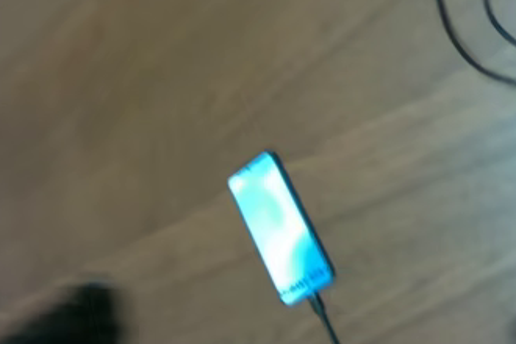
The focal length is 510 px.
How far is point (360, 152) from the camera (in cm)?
52.6
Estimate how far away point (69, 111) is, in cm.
76.2
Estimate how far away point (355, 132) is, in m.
0.530
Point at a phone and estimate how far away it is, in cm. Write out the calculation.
Position in the image: (288, 246)
Edges: (248, 164), (312, 294)
Size in pixels = √((312 − 248)² + (294 − 164)²) = 145 px
True size ≈ 15.9 cm
Distance from the camera = focal length × true size ÷ size in pixels = 510 × 15.9 ÷ 145 = 55.9 cm
